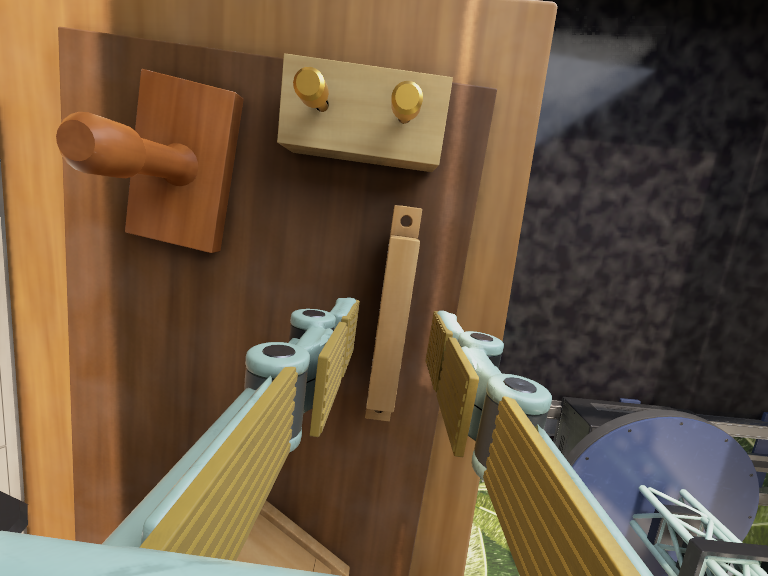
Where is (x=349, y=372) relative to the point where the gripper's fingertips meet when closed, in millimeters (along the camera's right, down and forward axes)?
(-32, 36, 92)

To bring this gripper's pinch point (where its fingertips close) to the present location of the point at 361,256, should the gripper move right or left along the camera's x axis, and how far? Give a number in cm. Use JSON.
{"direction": "left", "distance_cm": 2.1}

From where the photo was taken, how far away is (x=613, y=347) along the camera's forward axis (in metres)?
1.103

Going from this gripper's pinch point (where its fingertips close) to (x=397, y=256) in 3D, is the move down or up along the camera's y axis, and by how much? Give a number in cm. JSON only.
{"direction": "up", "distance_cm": 4.9}

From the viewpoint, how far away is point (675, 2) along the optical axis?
36.40 inches

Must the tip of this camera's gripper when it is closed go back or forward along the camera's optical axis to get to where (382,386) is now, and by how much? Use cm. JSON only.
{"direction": "forward", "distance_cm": 3.0}

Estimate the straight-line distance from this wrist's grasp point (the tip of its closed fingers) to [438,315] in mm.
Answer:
32

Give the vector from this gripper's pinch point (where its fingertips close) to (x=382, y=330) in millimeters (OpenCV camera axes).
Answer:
(-6, -5, 23)

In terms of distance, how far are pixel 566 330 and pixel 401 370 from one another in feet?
3.177

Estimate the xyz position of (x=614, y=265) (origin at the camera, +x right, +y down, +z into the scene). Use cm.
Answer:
(66.4, -6.5, 105.5)

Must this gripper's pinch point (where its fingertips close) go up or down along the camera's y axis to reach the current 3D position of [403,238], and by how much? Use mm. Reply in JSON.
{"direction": "up", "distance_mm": 59}

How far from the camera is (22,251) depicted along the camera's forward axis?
0.941ft

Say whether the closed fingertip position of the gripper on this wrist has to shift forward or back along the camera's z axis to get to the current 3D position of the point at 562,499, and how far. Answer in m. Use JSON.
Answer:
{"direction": "back", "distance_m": 0.121}

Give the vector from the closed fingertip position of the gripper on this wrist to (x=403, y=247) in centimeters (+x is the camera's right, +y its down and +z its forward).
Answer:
(0.6, -5.4, 1.3)

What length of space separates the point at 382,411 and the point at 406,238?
122mm

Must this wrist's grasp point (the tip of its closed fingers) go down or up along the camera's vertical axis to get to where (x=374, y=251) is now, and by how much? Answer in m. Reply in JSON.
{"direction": "up", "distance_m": 0.058}

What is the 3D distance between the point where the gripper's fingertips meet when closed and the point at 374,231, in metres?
0.101

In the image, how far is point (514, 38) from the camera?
0.824 feet

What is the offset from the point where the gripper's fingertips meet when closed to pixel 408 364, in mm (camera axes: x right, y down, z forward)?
(15, 30, 90)
